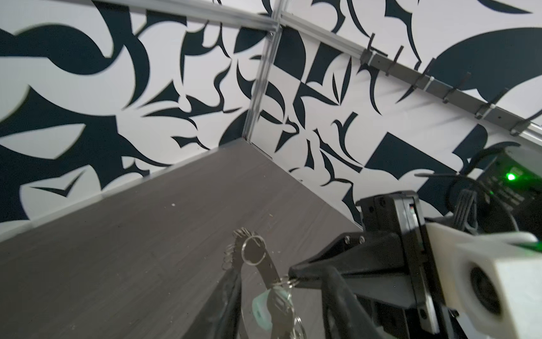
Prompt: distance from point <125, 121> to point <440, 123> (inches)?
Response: 31.3

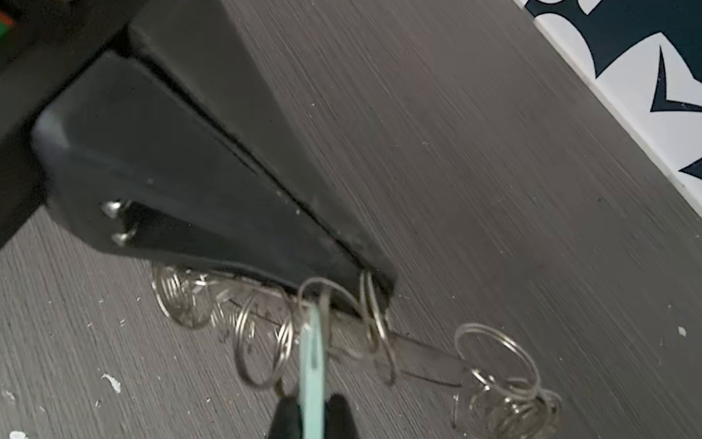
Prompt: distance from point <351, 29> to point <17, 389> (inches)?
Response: 15.9

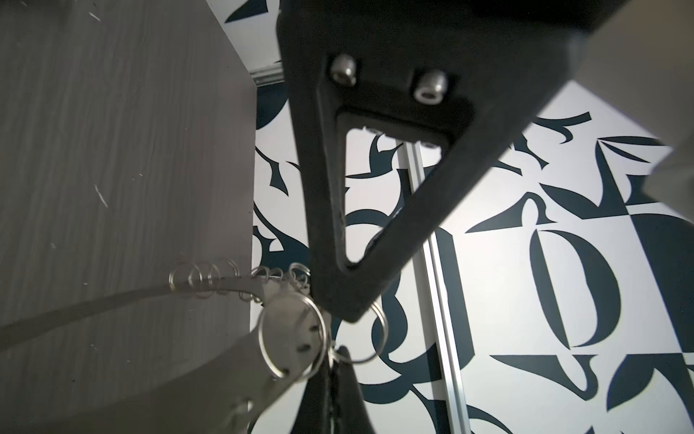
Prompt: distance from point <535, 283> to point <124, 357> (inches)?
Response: 26.7

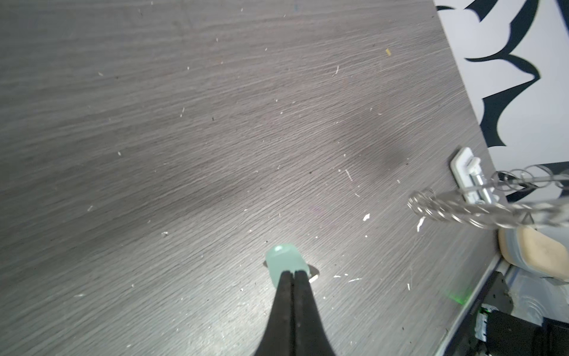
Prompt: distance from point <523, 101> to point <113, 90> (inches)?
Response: 26.7

